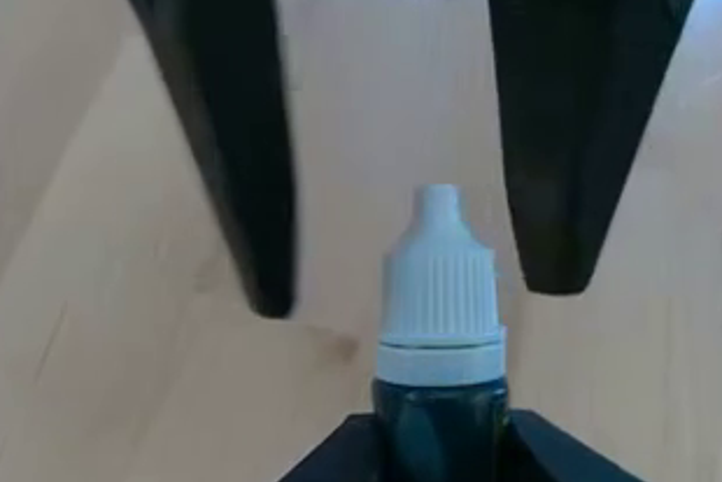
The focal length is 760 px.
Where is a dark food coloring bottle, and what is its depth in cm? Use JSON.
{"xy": [441, 350], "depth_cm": 9.6}
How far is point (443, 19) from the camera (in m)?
0.267
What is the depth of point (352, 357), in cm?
20.6
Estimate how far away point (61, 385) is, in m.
0.186
